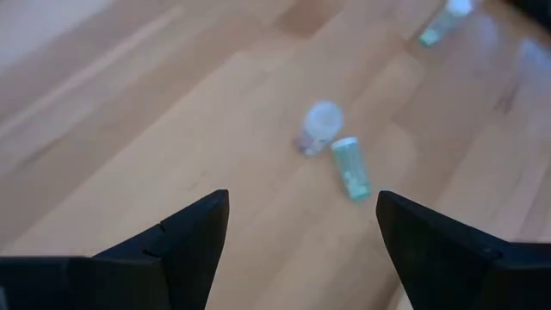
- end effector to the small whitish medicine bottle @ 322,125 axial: 14.2 cm
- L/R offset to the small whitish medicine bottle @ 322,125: 2.8 cm right
